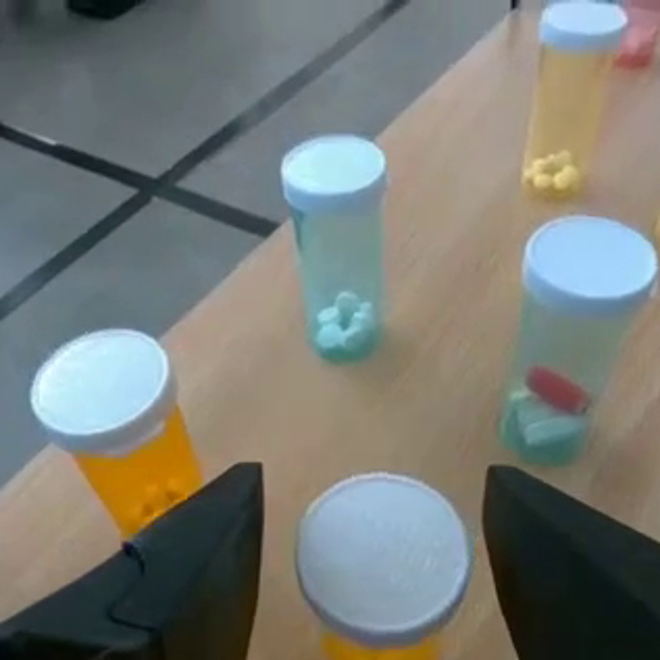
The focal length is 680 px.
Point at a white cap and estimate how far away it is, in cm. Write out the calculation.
Location: (105, 386)
Endpoints: (32, 392), (173, 392)
Size in the image = 173 − 32 = 141 px
True size ≈ 2.7 cm
Depth = focal length × true size ÷ size in the image = 680 × 2.7 ÷ 141 = 13.0 cm
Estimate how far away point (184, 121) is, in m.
2.221
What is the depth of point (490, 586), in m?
0.167
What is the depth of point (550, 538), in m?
0.083
